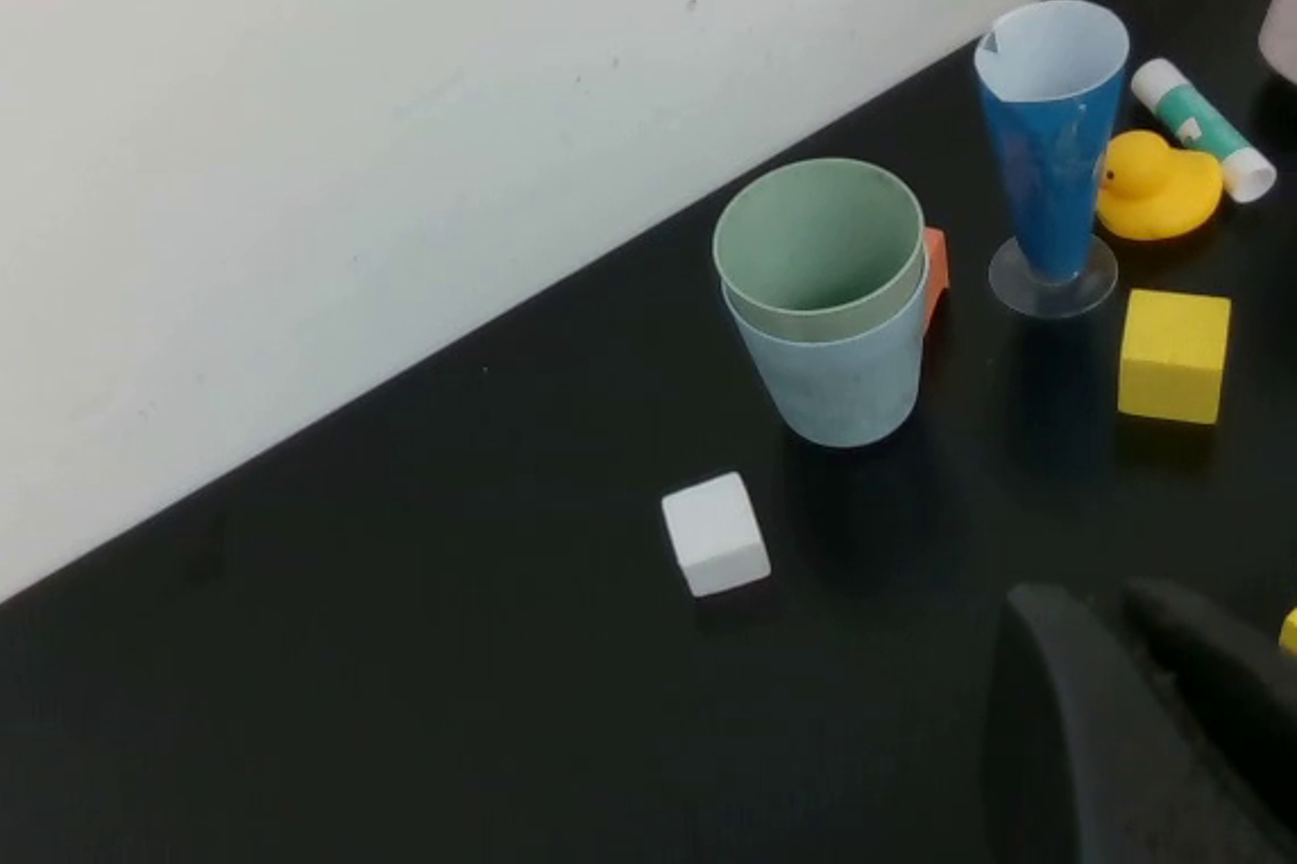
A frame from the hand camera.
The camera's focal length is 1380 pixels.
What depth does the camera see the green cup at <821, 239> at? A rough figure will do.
Approx. 0.57 meters

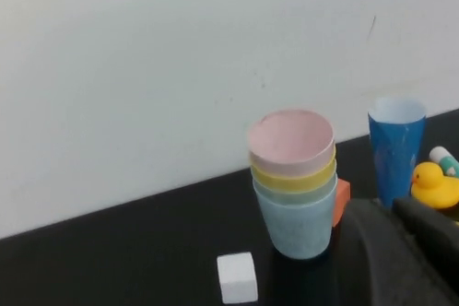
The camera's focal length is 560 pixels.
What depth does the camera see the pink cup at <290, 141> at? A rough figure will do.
Approx. 0.54 meters

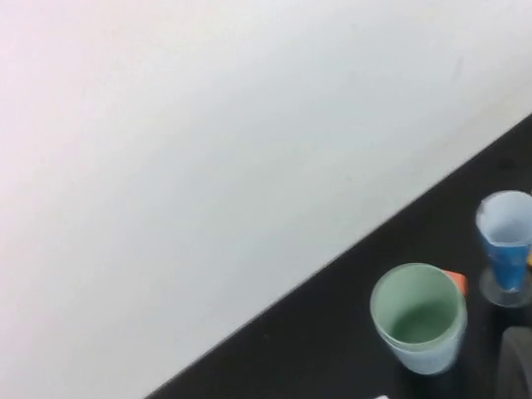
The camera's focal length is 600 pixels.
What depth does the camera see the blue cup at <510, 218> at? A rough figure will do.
Approx. 0.56 meters

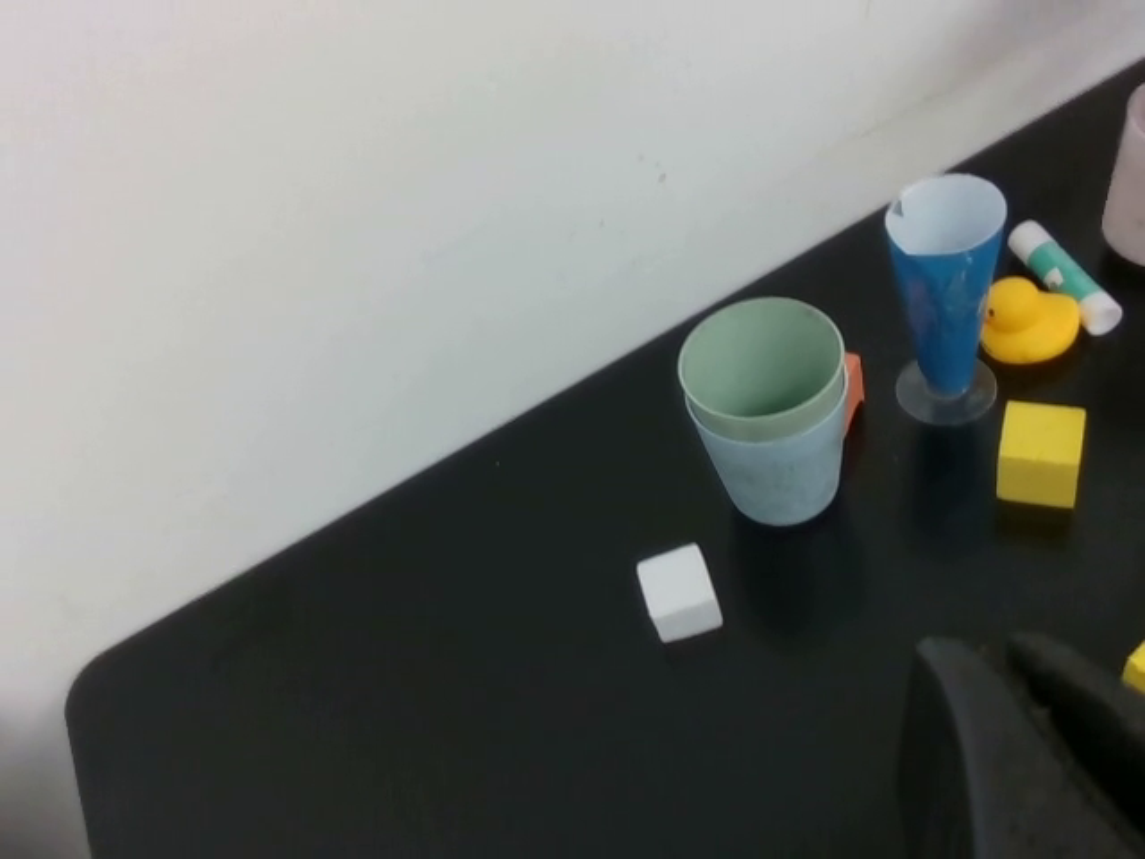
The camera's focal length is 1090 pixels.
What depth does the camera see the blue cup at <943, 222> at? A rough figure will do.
Approx. 0.55 meters

